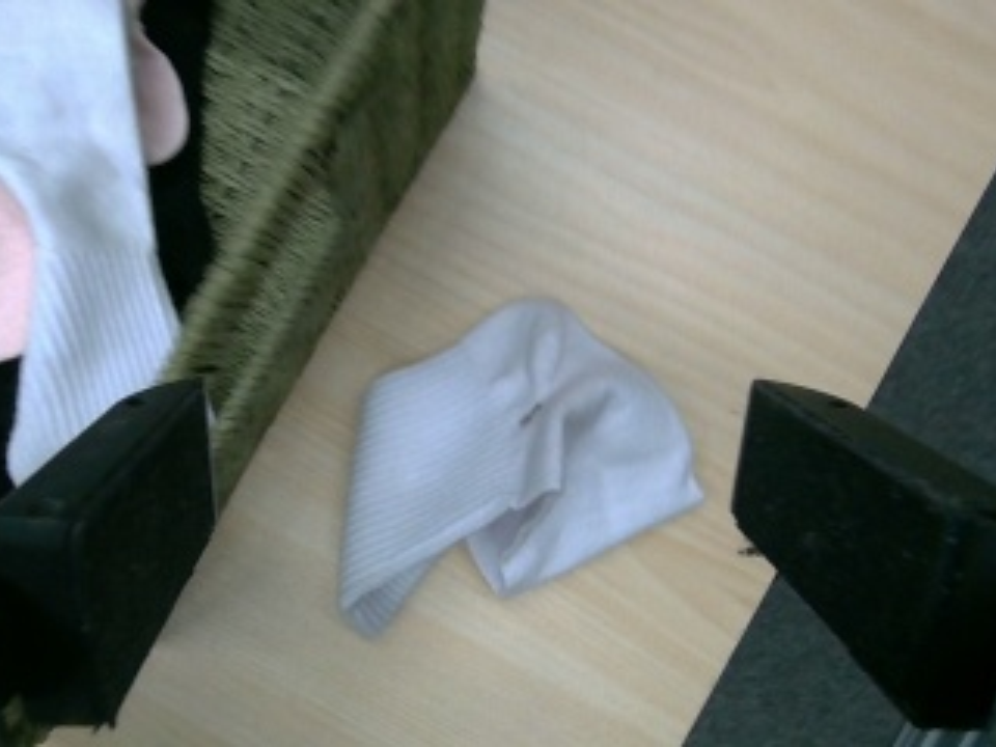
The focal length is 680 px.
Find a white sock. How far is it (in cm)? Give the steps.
Pixel: (512, 452)
Edges: (343, 539), (650, 380)
Span in the image = sqrt((650 - 343)^2 + (539 - 380)^2) = 346 px
Actual span: about 12.2 cm
Depth = focal length * actual span / span in the image = 680 * 12.2 / 346 = 24.0 cm
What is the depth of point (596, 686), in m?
0.25
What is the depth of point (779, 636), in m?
0.90
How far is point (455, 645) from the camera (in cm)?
25.3
